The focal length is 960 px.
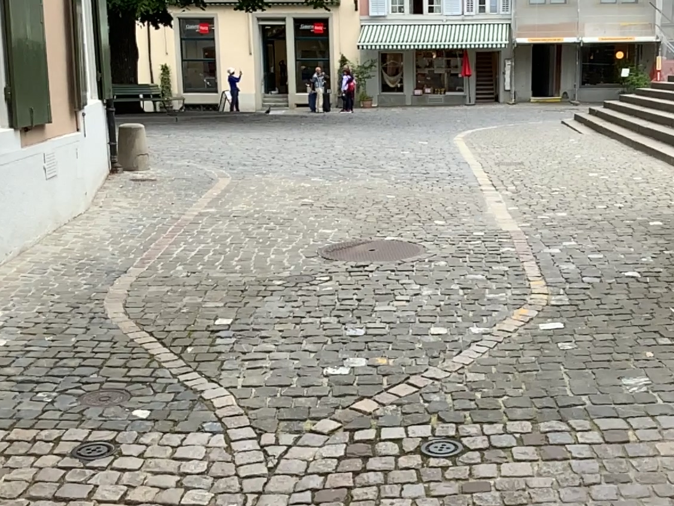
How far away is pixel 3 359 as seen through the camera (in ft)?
13.8

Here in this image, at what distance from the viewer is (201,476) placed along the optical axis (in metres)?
3.14

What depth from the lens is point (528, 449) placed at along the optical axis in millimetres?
3176

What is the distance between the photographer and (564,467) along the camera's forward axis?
3.03m

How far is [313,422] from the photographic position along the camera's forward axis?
352 centimetres

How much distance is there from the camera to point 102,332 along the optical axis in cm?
459

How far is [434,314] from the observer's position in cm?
474

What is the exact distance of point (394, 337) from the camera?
4.42 metres

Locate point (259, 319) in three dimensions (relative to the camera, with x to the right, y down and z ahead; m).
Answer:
(-0.38, 0.32, 4.72)

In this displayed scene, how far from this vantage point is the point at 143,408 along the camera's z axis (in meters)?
3.67
